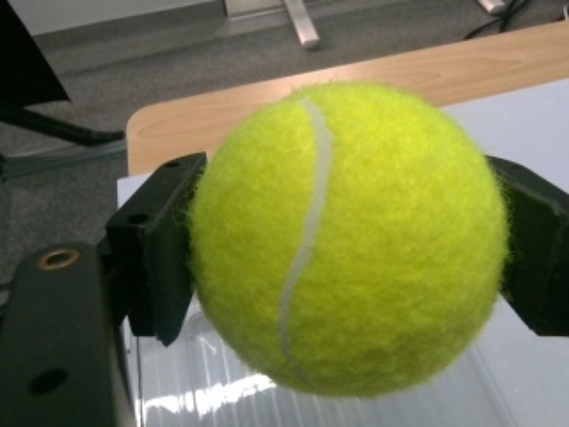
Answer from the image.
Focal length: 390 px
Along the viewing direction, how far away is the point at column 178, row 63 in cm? 144.3 cm
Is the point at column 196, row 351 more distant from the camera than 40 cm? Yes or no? no
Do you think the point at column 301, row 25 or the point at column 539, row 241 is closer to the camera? the point at column 539, row 241
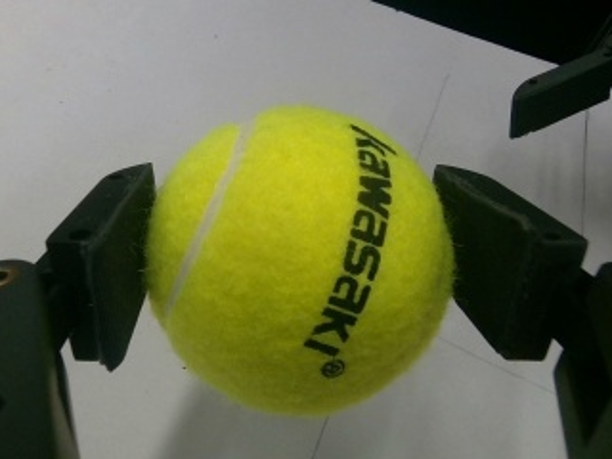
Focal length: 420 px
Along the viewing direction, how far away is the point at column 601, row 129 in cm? 29.0 cm
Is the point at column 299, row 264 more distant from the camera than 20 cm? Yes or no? no
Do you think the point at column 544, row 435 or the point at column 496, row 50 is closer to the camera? the point at column 544, row 435
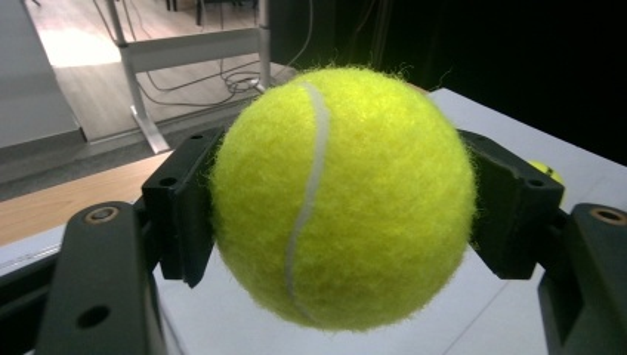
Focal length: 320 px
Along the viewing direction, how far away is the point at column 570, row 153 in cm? 49.6 cm
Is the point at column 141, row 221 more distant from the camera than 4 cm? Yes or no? yes
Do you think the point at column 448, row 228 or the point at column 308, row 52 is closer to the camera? the point at column 448, row 228
